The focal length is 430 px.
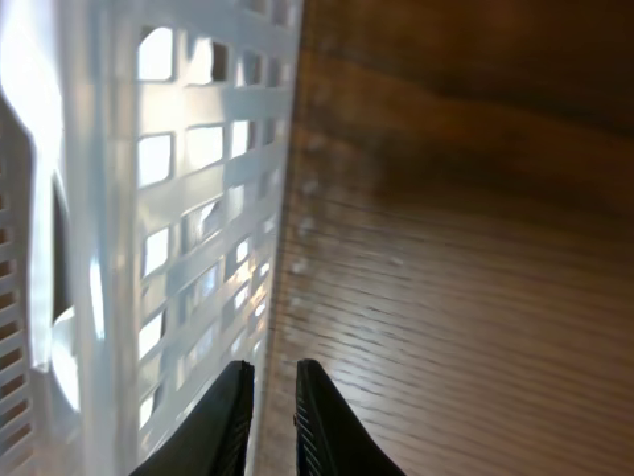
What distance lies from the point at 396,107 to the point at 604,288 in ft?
0.241

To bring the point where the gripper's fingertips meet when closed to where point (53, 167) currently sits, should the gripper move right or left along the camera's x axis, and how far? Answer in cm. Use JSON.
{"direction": "left", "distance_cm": 8.7}

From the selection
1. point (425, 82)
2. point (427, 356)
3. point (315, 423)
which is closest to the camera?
point (315, 423)

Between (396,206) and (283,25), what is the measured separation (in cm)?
6.2

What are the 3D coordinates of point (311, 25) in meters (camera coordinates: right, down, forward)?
(-0.002, -0.059, 0.119)

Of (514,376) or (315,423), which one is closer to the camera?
(315,423)

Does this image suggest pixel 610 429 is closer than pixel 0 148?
Yes

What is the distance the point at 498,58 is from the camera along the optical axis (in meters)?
0.111

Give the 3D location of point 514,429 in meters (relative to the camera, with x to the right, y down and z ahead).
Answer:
(0.061, 0.060, 0.140)

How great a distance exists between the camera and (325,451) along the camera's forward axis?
0.063m

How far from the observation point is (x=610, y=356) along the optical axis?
0.416 feet

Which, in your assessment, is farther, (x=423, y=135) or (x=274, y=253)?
(x=274, y=253)

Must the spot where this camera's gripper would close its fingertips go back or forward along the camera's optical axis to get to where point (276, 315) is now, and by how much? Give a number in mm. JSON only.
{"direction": "forward", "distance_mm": 55}

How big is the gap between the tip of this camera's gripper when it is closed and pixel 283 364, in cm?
6.2

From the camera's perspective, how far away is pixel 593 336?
12.6 centimetres

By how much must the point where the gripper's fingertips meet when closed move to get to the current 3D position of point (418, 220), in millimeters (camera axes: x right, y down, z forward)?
(39, -40, 34)

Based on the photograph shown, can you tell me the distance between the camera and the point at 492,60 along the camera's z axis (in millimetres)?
112

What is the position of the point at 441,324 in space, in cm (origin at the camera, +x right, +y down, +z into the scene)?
(3.8, 2.7, 13.6)

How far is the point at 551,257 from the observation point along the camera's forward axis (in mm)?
123

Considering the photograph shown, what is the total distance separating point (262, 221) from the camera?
0.145 m

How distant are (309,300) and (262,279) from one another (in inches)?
0.75

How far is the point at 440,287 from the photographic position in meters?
0.133

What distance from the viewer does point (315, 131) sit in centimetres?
12.8

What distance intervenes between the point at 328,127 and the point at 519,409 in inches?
4.09

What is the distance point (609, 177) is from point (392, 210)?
5.3 cm

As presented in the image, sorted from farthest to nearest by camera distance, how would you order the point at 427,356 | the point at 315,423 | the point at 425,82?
the point at 427,356, the point at 425,82, the point at 315,423

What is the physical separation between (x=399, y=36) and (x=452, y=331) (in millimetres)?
86
